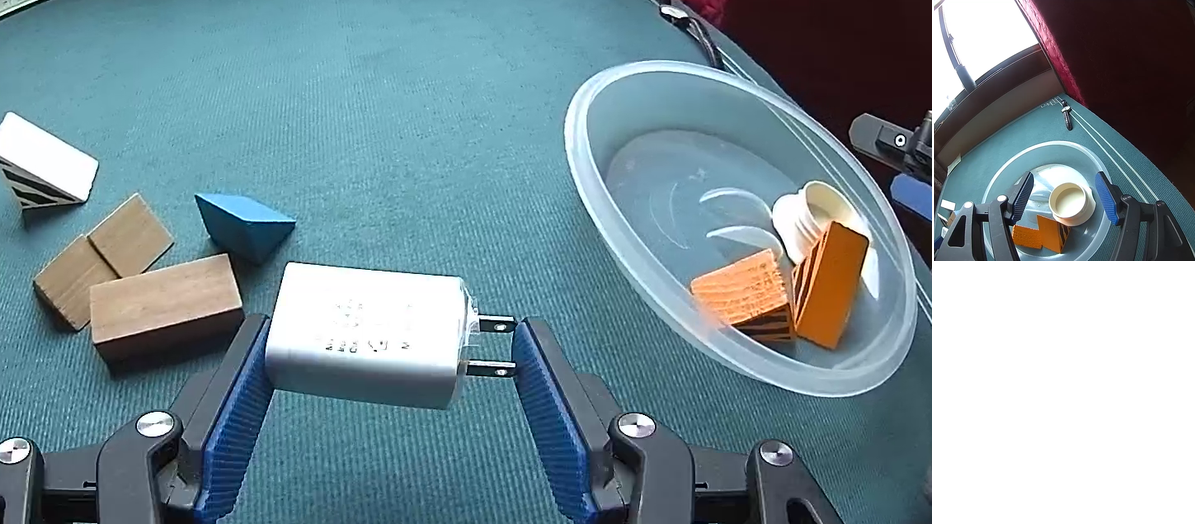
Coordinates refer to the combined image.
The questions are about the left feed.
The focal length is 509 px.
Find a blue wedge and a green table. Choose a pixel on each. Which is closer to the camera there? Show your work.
Blue wedge: pixel (244, 223), depth: about 18.5 cm
Green table: pixel (392, 94), depth: about 29.3 cm
Depths: 18.5 < 29.3
Answer: blue wedge
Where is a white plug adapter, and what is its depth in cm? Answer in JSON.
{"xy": [367, 346], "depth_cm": 10.4}
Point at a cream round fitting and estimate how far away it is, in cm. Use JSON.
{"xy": [813, 214], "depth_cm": 21.6}
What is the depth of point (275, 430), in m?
0.15
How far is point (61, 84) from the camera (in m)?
0.29
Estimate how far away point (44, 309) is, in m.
0.17
